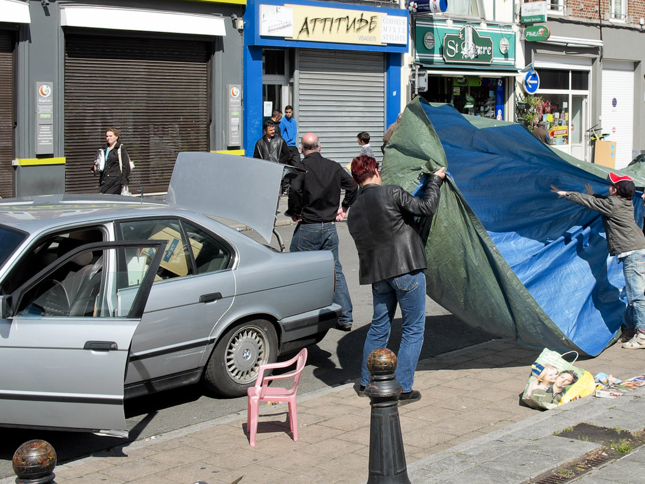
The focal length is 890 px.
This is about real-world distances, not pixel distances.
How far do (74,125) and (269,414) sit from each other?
12.4m

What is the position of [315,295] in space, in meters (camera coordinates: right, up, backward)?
(-0.05, -0.40, -6.74)

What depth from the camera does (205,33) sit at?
1824cm

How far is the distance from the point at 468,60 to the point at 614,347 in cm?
1796

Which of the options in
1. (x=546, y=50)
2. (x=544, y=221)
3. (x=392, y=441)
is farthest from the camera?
(x=546, y=50)

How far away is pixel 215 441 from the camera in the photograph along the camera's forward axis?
5.38 meters

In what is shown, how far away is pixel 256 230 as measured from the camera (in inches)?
262

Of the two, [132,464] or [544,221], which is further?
[544,221]

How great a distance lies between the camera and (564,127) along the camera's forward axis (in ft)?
92.1

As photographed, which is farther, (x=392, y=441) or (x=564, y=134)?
(x=564, y=134)

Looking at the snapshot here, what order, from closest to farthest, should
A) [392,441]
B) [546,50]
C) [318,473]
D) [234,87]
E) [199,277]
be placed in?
[392,441]
[318,473]
[199,277]
[234,87]
[546,50]

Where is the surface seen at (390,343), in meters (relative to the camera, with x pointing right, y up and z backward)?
(0.59, -0.87, -7.62)

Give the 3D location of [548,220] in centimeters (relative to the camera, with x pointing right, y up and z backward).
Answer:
(185, 18, -722)

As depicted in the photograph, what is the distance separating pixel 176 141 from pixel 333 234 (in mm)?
11199

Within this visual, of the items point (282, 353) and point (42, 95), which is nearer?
point (282, 353)

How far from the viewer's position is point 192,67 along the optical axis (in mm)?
18709

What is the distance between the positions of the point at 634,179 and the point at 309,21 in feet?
44.4

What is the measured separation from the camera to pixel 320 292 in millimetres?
6771

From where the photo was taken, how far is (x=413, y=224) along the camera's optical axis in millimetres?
6039

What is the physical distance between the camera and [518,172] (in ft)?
23.2

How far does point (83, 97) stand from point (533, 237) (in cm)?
1189

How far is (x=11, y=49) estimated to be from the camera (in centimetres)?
1591

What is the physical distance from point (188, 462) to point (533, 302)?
9.08 feet
